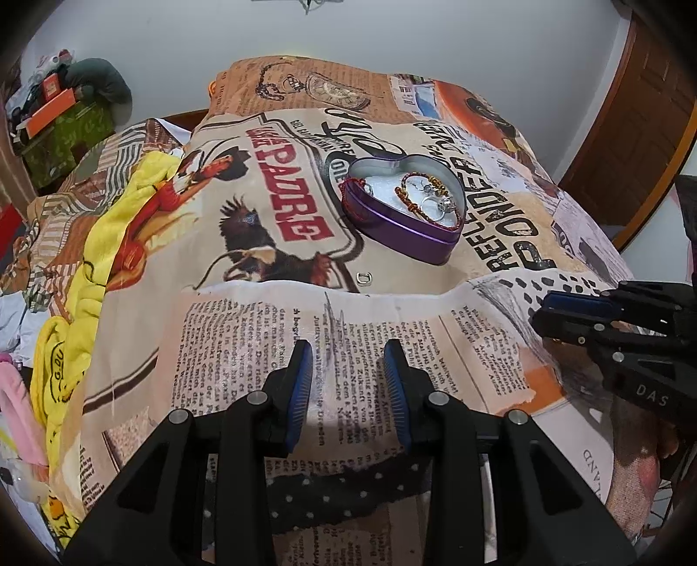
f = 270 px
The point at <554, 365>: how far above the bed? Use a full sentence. The point at <554, 365> is 30 mm above the bed.
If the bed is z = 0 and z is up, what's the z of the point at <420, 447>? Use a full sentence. The point at <420, 447> is 51 mm above the bed.
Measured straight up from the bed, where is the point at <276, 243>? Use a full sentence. The point at <276, 243> is 0 mm above the bed.
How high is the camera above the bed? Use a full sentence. The camera is 127 mm above the bed.
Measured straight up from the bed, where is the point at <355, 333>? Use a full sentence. Measured up from the bed, the point at <355, 333> is at 0 mm.
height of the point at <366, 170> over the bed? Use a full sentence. Measured up from the bed, the point at <366, 170> is at 23 mm.
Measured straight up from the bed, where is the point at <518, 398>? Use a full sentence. Measured up from the bed, the point at <518, 398> is at 29 mm.
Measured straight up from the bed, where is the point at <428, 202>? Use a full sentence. Relative to the bed, the height of the point at <428, 202> is 21 mm.
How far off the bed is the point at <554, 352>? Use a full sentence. The point at <554, 352> is 30 mm above the bed.
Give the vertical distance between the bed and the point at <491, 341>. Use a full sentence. Relative to the bed, the height of the point at <491, 341> is 23 mm.
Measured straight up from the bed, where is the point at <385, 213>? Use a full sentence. Measured up from the bed, the point at <385, 213> is at 19 mm.
